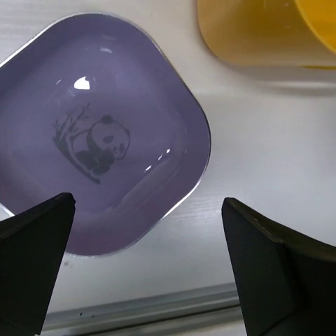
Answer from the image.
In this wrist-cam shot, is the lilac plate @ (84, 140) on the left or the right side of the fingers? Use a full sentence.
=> In the photo, the lilac plate @ (84, 140) is found to the left of the gripper.
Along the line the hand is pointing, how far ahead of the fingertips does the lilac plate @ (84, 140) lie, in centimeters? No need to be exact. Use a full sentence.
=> Along the gripper's pointing direction, the lilac plate @ (84, 140) lies ahead of the fingertips by 7 centimeters.
